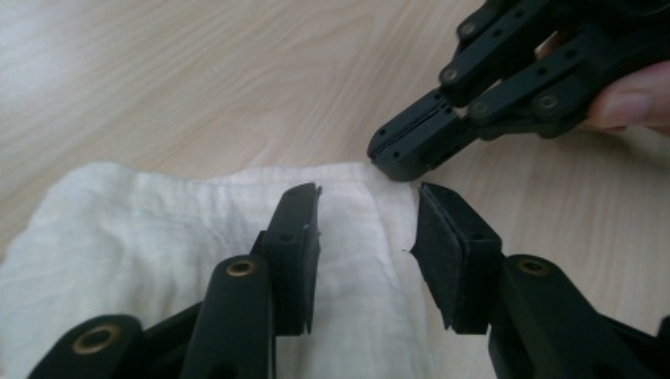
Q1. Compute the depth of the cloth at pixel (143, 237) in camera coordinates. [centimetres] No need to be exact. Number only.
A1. 10

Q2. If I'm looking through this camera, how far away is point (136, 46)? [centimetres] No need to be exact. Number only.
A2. 17

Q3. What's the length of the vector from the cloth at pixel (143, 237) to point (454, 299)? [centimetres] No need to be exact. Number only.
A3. 8

